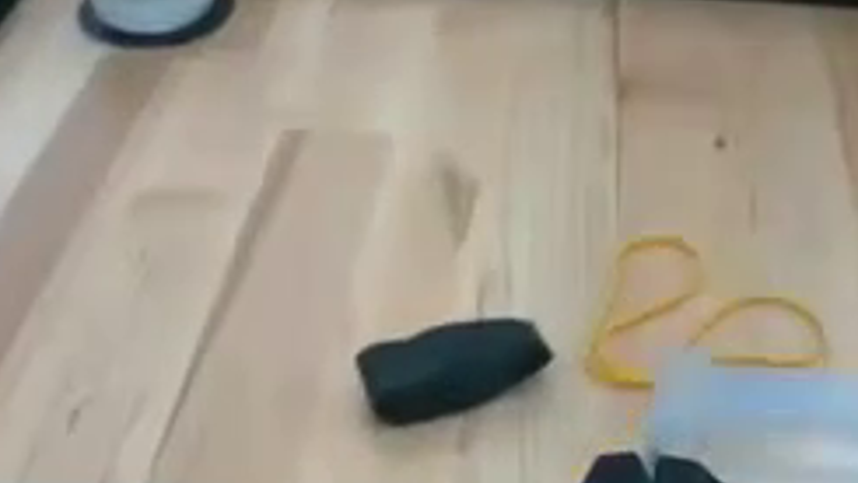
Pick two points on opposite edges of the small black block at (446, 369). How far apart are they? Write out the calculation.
Real span ≈ 5.6 cm
Opposite edges: (364, 392), (543, 343)
Span in the image = √((543 − 364)² + (392 − 343)²) = 186 px
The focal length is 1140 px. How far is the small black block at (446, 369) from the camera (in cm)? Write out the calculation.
Distance = focal length × real span ÷ span in the image = 1140 × 5.6 ÷ 186 = 34.3 cm
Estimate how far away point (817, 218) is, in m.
0.418
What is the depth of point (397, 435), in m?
0.337
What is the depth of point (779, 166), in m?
0.440
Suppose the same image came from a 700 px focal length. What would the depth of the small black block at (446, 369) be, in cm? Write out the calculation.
Distance = focal length × real span ÷ span in the image = 700 × 5.6 ÷ 186 = 21.1 cm
